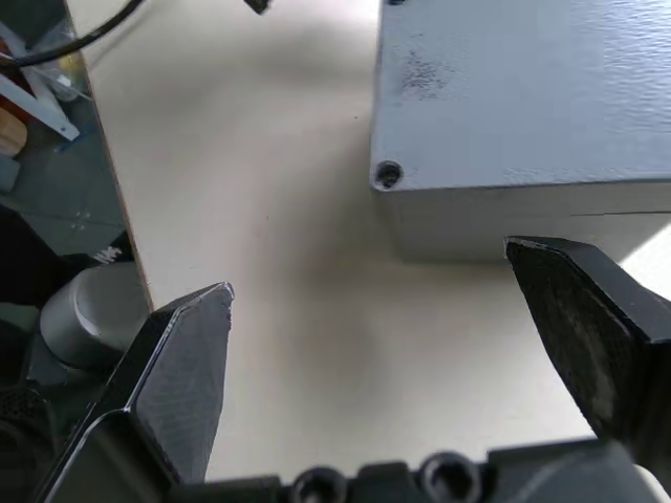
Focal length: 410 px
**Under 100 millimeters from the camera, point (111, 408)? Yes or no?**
Yes.

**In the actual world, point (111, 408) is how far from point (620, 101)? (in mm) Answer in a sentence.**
Between point (111, 408) and point (620, 101), the distance is 117 millimeters.

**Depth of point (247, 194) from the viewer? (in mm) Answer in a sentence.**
Point (247, 194) appears at a camera distance of 190 millimeters.

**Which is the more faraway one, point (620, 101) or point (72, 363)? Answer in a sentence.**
Of point (620, 101) and point (72, 363), the camera is farther from point (72, 363).

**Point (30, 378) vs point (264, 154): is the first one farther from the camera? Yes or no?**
Yes.

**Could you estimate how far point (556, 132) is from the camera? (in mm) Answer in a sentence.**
Looking through the camera, point (556, 132) is about 94 millimeters away.

